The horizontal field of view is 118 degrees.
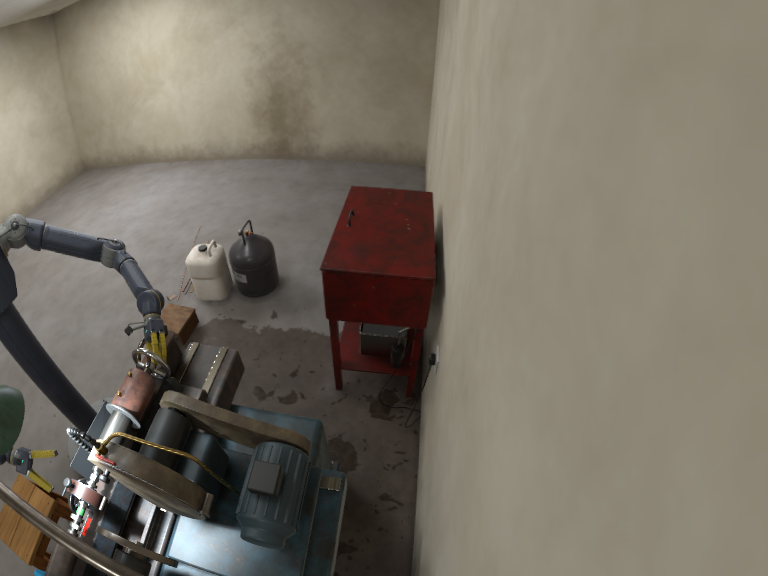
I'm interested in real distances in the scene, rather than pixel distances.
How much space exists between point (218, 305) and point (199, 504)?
1.994 metres

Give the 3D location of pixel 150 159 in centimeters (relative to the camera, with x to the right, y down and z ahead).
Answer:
(-349.7, -192.4, 460.1)

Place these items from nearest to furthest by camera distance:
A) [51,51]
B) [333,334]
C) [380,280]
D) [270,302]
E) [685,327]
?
[685,327], [380,280], [333,334], [270,302], [51,51]

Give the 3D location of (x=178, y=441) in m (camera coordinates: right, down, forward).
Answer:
(-0.521, 0.389, 0.792)

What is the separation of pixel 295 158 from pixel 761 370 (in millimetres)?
4919

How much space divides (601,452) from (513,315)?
12.16 inches

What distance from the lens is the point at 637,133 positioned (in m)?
0.224

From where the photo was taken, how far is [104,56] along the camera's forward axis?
349.2 centimetres

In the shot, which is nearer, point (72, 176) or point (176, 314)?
point (176, 314)

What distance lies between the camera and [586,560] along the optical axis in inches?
8.38

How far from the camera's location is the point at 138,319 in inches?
91.47

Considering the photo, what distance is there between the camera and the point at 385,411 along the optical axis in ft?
6.345

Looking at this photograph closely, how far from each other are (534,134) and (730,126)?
374 millimetres

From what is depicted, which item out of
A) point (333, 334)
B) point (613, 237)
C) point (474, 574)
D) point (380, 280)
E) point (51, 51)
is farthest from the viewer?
point (51, 51)

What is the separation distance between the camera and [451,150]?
1.572 m

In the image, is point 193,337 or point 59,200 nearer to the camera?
point 193,337

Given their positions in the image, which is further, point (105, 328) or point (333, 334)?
point (105, 328)

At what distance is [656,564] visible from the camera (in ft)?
0.452

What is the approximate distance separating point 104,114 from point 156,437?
5781 mm

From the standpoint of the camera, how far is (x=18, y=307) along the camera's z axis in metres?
2.283

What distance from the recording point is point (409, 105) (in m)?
3.964

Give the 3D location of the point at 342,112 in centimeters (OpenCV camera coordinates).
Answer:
(-49.4, -208.8, 408.5)

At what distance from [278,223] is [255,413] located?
2370 mm
